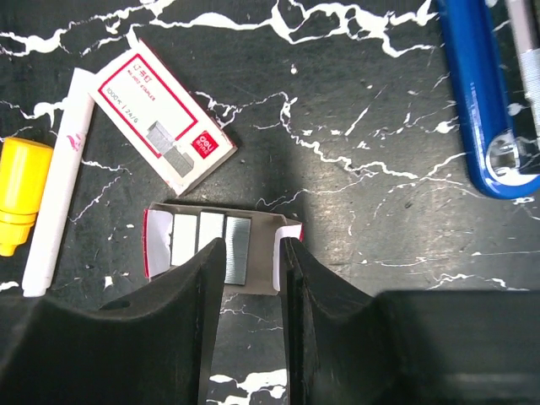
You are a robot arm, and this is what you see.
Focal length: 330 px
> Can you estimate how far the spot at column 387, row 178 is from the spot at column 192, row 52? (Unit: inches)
About 4.7 in.
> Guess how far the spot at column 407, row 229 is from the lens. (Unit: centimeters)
About 17.5 cm.
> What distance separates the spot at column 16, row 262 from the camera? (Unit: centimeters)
About 18.4 cm.
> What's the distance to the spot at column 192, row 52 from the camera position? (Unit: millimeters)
About 169 mm.
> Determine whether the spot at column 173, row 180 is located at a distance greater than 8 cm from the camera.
Yes.
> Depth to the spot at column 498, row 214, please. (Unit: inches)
About 6.8 in.
